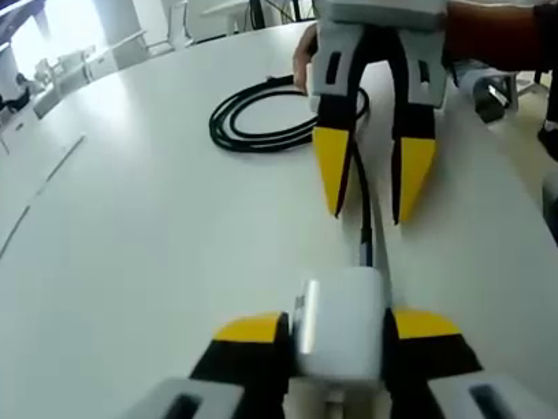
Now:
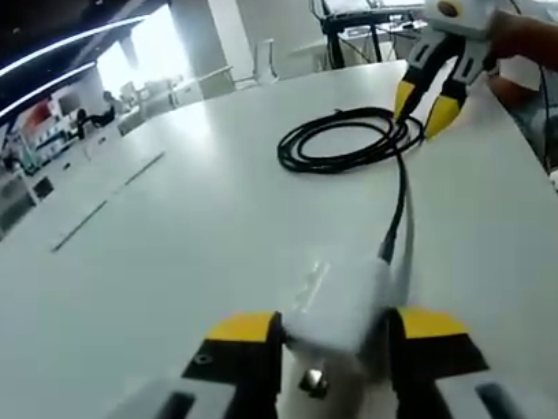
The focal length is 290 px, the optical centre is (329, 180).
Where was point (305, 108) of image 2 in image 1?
[232, 76]
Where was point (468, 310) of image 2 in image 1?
[450, 302]
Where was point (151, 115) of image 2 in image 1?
[65, 92]
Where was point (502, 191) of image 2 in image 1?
[460, 168]
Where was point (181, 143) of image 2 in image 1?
[100, 123]
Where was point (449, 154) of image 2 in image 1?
hidden
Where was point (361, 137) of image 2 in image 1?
[298, 108]
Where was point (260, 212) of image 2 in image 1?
[202, 205]
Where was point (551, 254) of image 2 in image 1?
[518, 234]
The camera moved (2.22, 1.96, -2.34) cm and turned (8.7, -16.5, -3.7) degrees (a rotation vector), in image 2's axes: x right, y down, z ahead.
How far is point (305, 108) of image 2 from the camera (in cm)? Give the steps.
Same point in image 1: (232, 76)
Lens distortion: too large to triangulate
Depth ~ 48.8 cm
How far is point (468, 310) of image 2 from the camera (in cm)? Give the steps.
Same point in image 1: (450, 302)
Lens distortion: too large to triangulate
Depth ~ 12.1 cm
